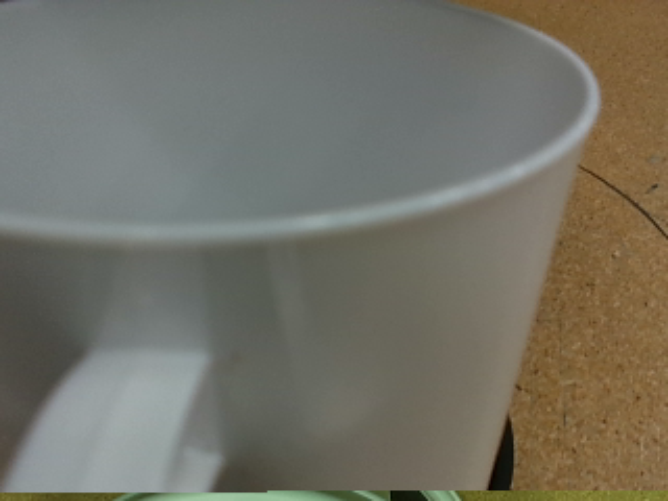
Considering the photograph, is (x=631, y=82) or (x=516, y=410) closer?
(x=516, y=410)

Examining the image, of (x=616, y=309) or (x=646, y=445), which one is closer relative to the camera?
(x=646, y=445)

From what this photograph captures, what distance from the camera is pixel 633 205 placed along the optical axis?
321mm

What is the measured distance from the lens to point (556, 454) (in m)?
0.21

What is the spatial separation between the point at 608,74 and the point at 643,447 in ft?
1.02

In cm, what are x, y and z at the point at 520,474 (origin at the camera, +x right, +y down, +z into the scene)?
(5.5, 7.1, 20.2)

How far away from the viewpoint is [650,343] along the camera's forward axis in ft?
0.81

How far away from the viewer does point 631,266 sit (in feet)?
0.93

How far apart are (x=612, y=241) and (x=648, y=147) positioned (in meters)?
0.10

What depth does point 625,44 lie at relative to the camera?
1.604 feet

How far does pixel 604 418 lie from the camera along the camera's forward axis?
0.721 feet

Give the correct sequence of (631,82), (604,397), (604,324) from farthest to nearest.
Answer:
(631,82) > (604,324) > (604,397)

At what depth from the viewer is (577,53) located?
474 millimetres

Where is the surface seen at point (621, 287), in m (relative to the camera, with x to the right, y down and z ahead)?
(0.117, 0.016, 0.272)

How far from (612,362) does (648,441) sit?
0.113 feet

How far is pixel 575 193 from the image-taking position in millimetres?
329

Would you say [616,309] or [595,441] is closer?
[595,441]

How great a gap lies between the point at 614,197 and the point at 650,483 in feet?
0.54

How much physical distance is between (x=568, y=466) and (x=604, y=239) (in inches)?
5.07

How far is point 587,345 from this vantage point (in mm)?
246

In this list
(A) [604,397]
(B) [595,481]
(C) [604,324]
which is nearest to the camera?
(B) [595,481]

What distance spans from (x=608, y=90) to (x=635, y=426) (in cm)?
27.5

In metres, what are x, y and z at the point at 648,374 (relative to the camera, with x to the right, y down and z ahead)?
(0.111, 0.046, 0.235)
